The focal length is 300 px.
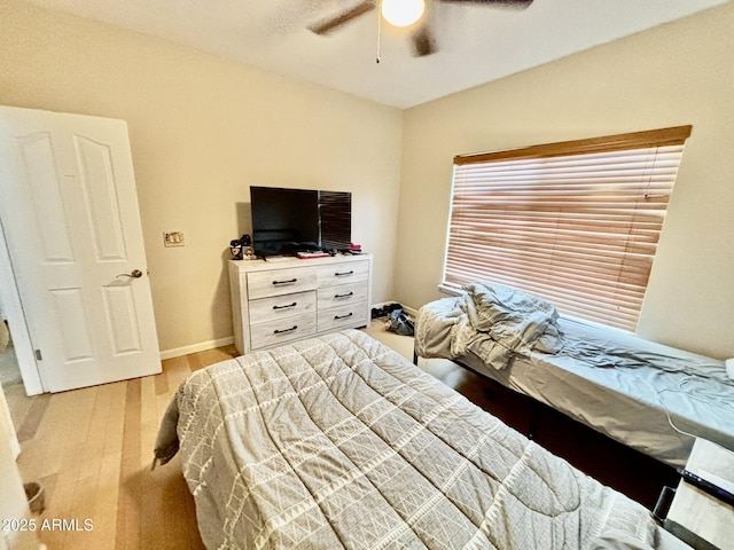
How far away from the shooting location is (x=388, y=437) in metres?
1.07

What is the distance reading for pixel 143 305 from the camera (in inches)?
92.3

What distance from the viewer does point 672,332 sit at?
1999 millimetres

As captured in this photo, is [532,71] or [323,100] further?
[323,100]

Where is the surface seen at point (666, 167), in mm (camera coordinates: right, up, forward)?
(1961, 701, 1943)

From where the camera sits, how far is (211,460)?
3.51 ft

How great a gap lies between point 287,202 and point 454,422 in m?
2.34

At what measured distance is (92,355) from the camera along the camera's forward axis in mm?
2225

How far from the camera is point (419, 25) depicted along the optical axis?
6.25ft

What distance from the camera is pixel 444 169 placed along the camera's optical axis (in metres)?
3.30

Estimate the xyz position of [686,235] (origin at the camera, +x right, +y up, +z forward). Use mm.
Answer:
(2039, 253, 1897)

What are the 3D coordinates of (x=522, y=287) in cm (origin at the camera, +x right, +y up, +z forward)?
(144, -11, 276)

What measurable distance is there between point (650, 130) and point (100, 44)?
3.77 metres

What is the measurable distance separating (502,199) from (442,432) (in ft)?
7.92

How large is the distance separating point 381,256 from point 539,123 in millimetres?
2166

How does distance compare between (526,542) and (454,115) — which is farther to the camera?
(454,115)

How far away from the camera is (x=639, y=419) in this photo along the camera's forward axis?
140 centimetres

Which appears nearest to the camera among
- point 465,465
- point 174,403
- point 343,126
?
point 465,465

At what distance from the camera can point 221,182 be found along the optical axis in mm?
2666

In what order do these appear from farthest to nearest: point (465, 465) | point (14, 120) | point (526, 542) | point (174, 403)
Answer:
point (14, 120)
point (174, 403)
point (465, 465)
point (526, 542)

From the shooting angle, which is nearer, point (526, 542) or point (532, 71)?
point (526, 542)

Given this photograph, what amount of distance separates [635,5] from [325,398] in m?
2.71

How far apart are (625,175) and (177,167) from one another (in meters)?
3.43
